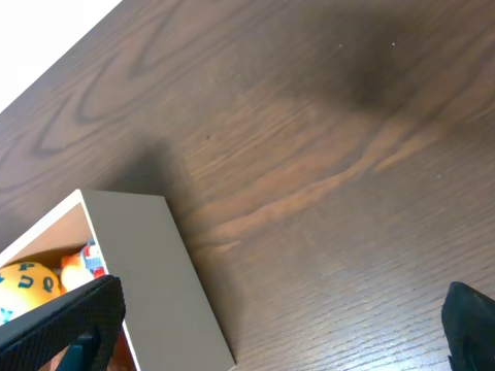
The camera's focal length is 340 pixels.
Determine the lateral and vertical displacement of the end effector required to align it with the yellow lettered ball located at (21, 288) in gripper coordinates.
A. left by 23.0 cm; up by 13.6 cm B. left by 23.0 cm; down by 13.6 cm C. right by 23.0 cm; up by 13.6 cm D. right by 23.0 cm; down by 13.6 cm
B. left by 23.0 cm; down by 13.6 cm
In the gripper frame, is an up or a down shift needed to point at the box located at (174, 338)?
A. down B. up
A. down
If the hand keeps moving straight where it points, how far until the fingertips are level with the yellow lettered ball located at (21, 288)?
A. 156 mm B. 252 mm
A. 156 mm
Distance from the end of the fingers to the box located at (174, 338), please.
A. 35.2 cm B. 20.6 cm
B. 20.6 cm
